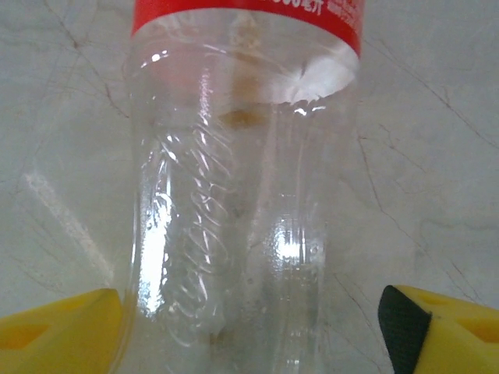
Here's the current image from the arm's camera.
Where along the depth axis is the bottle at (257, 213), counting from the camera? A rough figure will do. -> 4 in
